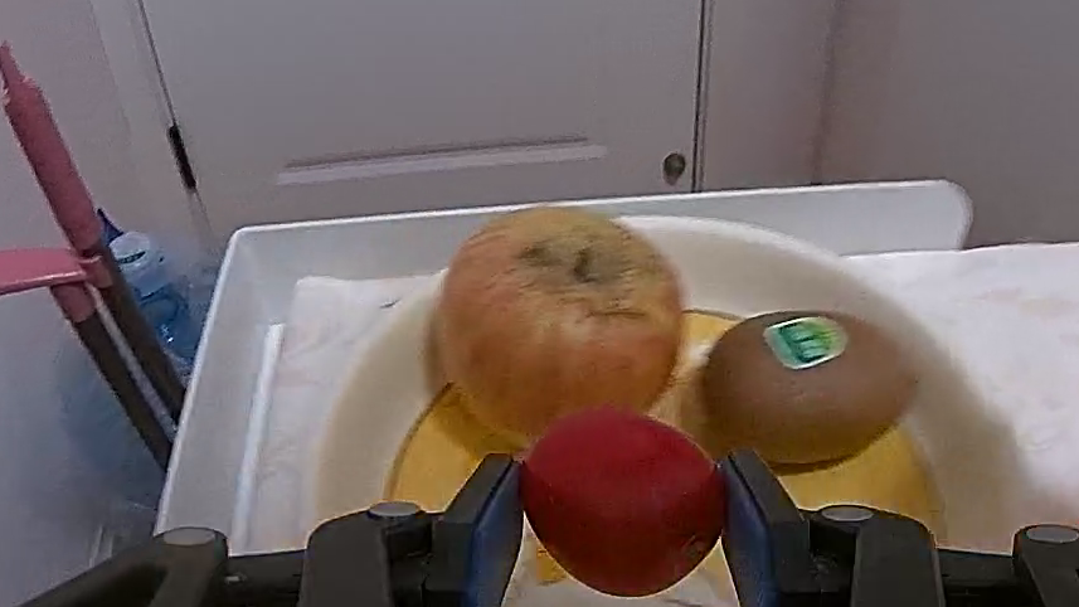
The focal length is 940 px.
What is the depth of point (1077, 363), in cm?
31.7
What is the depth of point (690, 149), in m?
1.40
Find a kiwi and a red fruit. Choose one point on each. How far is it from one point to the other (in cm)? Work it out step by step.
Kiwi: pixel (801, 388), depth ≈ 25.8 cm
Red fruit: pixel (620, 495), depth ≈ 13.8 cm
Gap across the image ≈ 5.0 cm
Depth gap = 25.8 − 13.8 = 12.0 cm
Total distance = √(gap across the image² + depth gap²) = √(5.0² + 12.0²) = 13.0 cm
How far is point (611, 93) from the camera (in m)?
1.31
